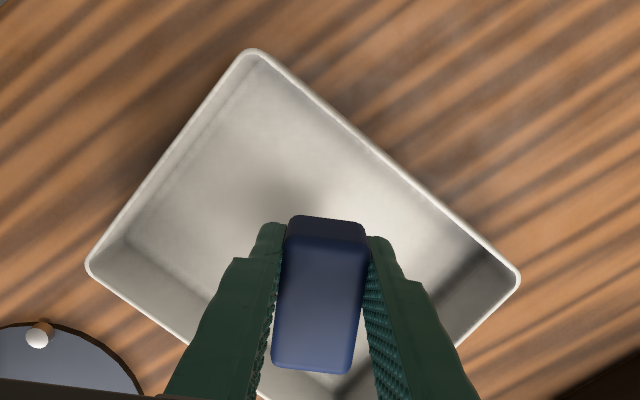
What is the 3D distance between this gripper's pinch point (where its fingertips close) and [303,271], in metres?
0.031

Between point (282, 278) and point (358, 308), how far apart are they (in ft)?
0.108

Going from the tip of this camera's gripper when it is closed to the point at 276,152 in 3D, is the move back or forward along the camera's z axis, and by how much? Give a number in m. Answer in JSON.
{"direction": "forward", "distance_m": 0.085}

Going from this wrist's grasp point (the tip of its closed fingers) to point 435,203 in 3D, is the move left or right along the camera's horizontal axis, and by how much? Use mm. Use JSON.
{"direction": "right", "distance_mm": 61}

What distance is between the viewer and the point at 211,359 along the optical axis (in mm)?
101

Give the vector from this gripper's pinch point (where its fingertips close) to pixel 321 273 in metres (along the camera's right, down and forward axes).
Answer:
(-0.001, 0.004, -0.029)

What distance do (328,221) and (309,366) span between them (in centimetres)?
6.1

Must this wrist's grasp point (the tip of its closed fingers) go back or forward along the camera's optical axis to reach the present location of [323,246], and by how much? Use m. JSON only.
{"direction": "back", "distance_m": 0.032}

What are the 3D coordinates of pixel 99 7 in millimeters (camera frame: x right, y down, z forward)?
(-133, -116, 274)

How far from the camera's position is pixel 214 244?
30.9 cm

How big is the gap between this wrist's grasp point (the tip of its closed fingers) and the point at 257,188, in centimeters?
10.6

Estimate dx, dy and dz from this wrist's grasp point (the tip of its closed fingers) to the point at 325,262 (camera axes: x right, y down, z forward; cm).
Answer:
(0.1, 0.0, -3.1)

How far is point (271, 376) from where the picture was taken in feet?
0.977

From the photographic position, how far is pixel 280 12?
274 mm

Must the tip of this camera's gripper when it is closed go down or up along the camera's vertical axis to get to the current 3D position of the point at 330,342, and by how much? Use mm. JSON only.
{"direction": "down", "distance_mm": 33}

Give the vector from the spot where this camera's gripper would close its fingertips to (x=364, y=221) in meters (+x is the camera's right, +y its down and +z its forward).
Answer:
(0.028, -0.010, 0.097)

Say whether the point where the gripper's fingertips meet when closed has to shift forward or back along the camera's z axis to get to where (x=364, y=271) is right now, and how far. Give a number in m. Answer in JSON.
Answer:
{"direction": "back", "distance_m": 0.028}

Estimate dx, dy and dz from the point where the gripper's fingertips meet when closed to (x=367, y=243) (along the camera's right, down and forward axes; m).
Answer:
(0.018, -0.007, -0.024)

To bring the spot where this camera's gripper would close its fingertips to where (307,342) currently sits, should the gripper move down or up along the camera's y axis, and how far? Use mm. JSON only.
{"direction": "down", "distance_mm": 33}

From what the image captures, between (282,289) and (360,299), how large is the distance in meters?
0.031
